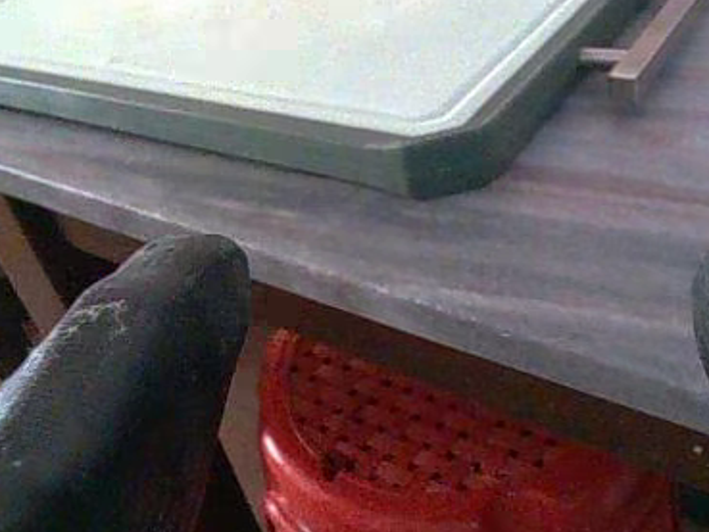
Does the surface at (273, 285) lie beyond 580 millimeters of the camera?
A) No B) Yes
A
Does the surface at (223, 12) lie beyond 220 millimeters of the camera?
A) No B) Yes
B
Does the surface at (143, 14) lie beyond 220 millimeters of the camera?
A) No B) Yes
B
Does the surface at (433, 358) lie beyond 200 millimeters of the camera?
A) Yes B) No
A
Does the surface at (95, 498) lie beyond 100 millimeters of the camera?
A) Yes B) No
B
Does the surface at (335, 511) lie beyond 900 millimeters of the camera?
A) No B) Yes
A
